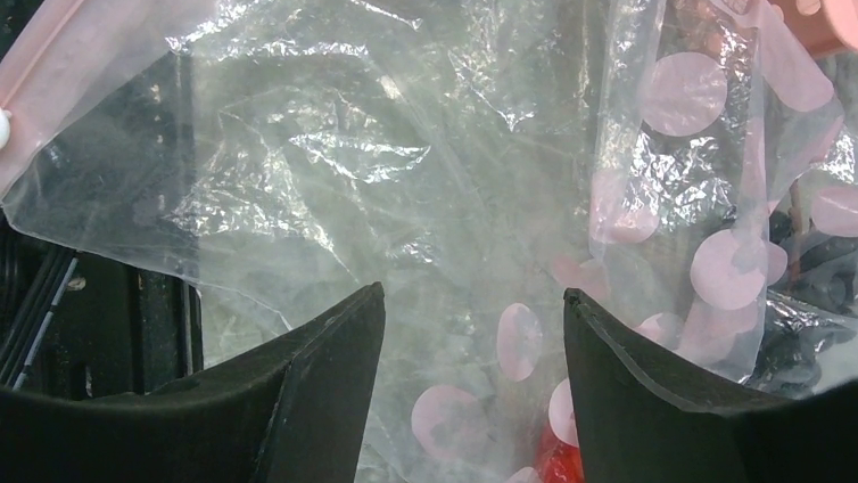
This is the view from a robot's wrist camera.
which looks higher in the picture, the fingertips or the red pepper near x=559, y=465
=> The fingertips.
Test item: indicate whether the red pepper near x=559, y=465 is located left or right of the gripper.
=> Right.
